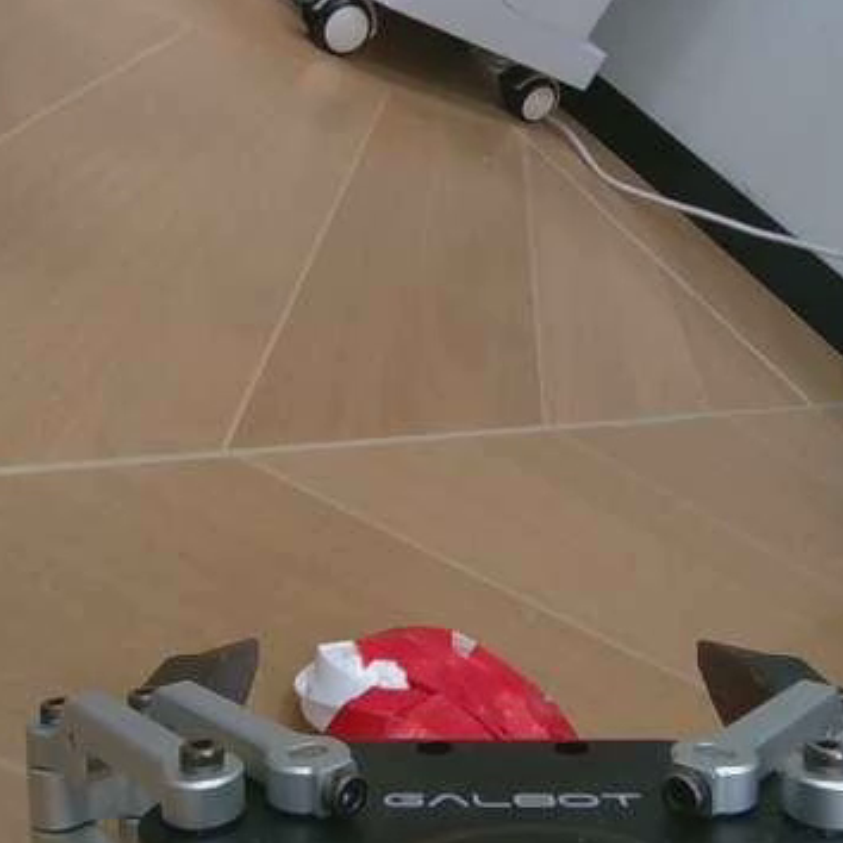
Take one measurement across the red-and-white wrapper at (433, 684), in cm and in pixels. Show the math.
Actual span ≈ 6.6 cm
Endpoints: (298, 684), (536, 684)
Apparent span = 536 - 298 = 238 px
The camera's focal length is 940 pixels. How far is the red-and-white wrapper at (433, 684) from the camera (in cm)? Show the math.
Distance from the camera = focal length × actual span / apparent span = 940 × 6.6 / 238 = 26.1 cm
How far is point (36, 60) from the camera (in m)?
0.48
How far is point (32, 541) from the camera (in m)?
0.25
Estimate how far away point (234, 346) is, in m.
0.38
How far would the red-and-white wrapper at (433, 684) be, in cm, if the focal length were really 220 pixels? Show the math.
Distance from the camera = focal length × actual span / apparent span = 220 × 6.6 / 238 = 6.1 cm
